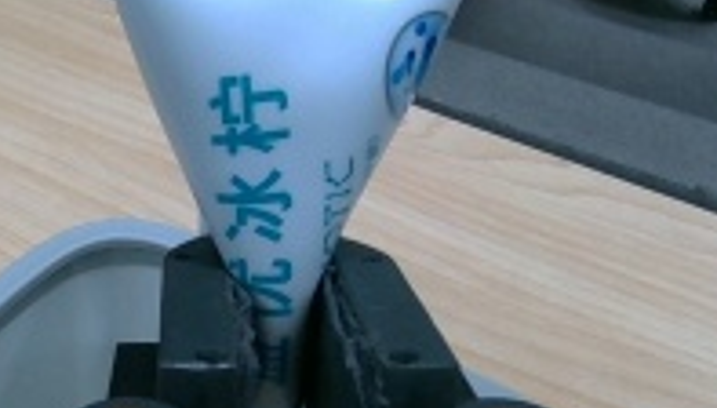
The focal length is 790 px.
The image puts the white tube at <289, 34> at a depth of 0.081 metres.
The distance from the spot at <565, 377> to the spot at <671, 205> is 0.115 metres.
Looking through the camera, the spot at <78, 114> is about 0.354 metres away.
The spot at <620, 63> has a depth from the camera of 1.594 metres.
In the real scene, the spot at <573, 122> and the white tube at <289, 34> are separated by 1.412 metres, point to point.
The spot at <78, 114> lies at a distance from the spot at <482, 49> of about 1.299 metres.
